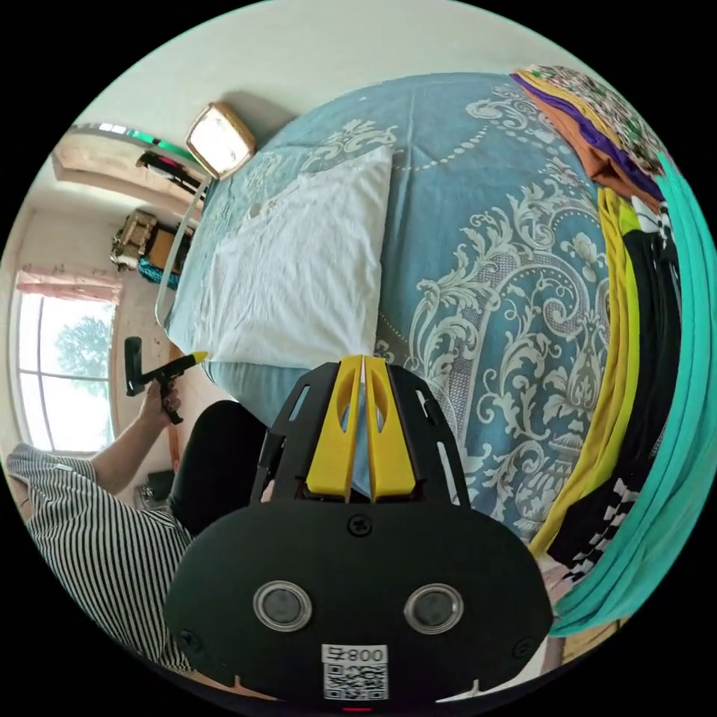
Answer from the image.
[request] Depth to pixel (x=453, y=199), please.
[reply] around 211 millimetres
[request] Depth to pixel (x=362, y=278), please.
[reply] around 268 millimetres
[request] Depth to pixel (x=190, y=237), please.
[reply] around 1695 millimetres
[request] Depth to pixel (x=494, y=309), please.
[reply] around 188 millimetres
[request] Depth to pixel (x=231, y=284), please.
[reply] around 464 millimetres
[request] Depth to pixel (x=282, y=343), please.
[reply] around 338 millimetres
